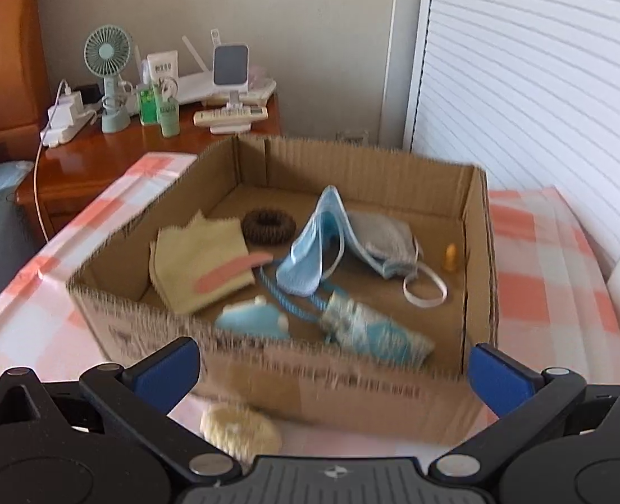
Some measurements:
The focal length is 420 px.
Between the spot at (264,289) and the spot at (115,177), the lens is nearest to the spot at (264,289).
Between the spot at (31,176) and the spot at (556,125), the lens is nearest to the spot at (556,125).
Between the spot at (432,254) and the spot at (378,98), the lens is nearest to the spot at (432,254).
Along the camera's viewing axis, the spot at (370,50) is 90 centimetres out.
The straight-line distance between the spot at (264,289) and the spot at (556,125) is 42 centimetres.
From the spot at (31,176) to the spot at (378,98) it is 80 centimetres.
